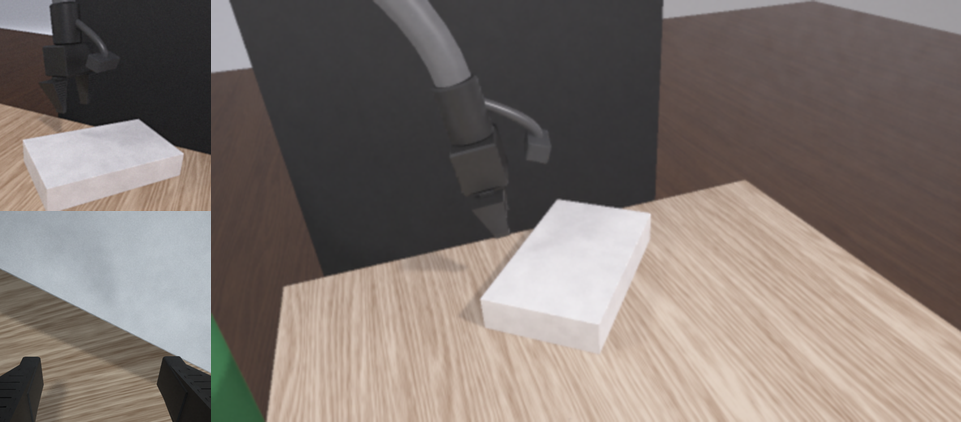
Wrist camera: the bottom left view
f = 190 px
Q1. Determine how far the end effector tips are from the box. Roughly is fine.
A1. 7 cm.

